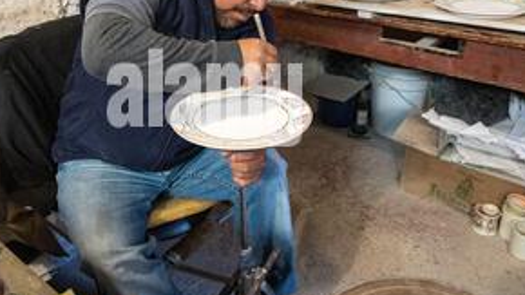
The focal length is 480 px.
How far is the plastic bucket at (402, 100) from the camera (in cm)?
221.1
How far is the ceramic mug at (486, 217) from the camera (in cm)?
183.8
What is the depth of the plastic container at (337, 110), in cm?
259.8
